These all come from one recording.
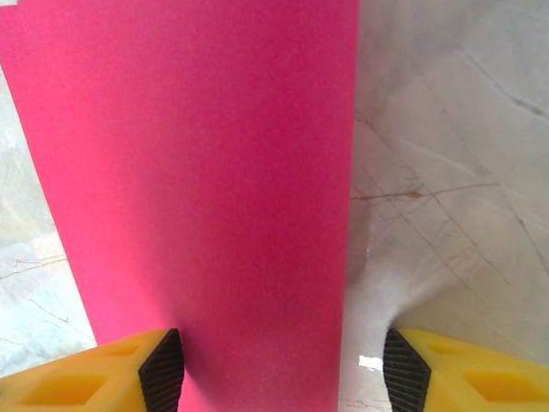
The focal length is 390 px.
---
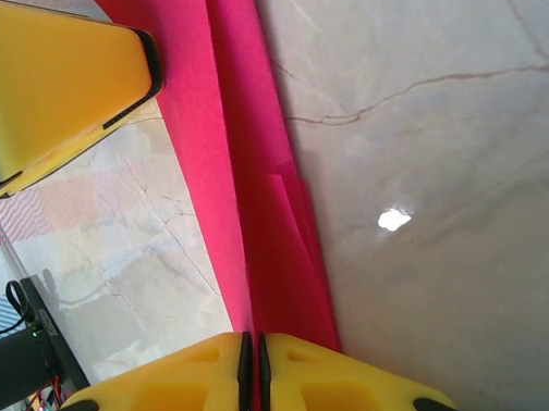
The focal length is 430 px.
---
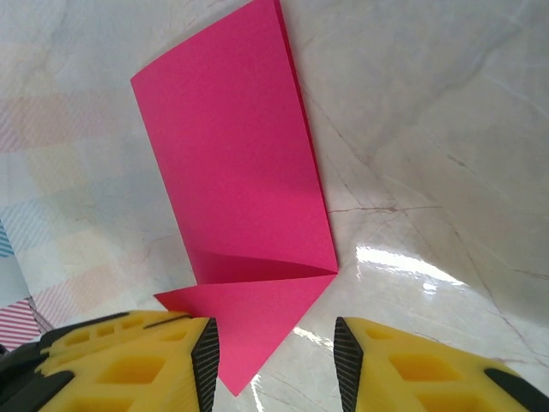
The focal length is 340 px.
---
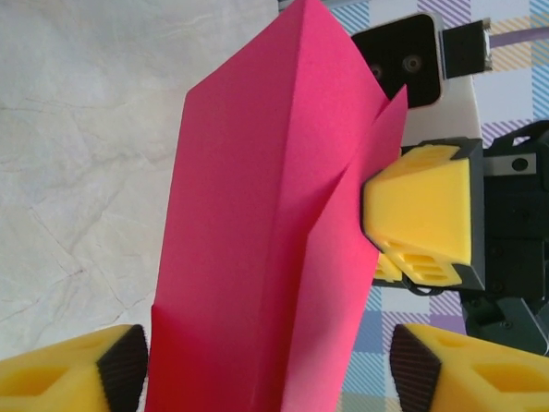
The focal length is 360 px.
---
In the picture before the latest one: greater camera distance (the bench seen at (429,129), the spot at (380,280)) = The spot at (380,280)
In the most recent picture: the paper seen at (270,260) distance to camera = 3 inches
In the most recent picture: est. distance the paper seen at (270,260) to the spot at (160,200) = 11 inches
